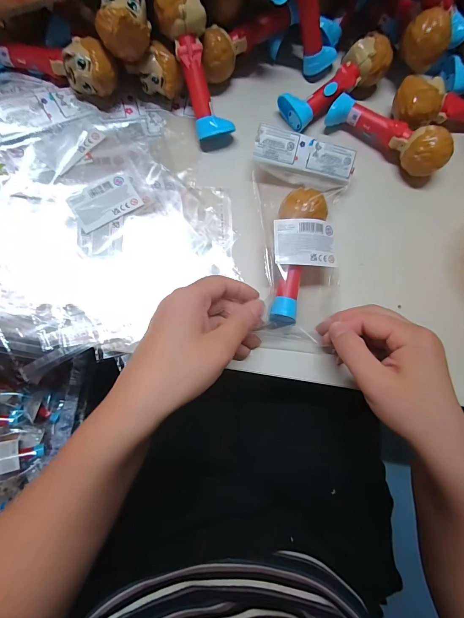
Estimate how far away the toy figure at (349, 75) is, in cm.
31.7
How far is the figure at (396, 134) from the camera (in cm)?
31.3
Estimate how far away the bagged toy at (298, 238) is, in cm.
28.6
